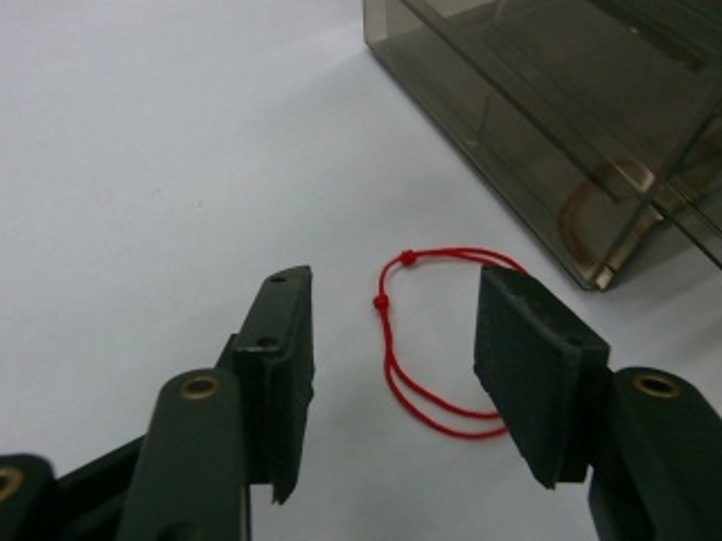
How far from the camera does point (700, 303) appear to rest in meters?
0.136

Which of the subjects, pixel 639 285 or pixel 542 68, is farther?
pixel 639 285

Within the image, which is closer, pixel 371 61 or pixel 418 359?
pixel 418 359

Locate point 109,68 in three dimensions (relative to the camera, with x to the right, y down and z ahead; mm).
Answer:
(-107, -86, 205)

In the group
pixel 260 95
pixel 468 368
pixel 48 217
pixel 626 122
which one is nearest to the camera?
pixel 626 122

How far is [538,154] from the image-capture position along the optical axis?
0.129 m

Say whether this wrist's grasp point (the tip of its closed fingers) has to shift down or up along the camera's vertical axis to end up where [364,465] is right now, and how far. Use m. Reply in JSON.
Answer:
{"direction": "down", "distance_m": 0.039}

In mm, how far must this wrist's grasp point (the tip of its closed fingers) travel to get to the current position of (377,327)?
23

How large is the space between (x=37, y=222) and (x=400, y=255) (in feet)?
0.398

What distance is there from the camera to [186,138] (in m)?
0.180

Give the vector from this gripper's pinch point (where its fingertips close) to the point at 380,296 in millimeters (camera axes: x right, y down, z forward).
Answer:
(-3, 0, 24)

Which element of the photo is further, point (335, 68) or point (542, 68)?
point (335, 68)

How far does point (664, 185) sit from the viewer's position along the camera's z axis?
9.8 cm

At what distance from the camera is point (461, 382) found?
0.126 meters

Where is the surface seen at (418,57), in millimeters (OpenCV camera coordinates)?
(19, -71, 164)

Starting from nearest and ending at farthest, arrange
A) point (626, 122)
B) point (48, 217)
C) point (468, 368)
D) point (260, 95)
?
point (626, 122)
point (468, 368)
point (48, 217)
point (260, 95)

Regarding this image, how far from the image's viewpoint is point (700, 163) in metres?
0.091

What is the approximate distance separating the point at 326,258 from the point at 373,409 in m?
0.048

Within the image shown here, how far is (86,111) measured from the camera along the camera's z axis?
7.52 inches

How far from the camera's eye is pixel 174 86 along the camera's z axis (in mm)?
196

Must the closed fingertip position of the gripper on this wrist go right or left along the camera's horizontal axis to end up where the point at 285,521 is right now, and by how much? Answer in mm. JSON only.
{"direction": "left", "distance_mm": 26}

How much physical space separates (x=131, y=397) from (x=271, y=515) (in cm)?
4.8

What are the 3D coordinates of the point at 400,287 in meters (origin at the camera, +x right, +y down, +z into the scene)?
(0.011, 0.005, 0.142)

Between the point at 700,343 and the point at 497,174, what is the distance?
72 millimetres

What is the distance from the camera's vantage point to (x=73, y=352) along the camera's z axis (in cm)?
13.5

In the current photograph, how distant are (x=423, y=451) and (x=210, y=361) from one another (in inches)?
2.38
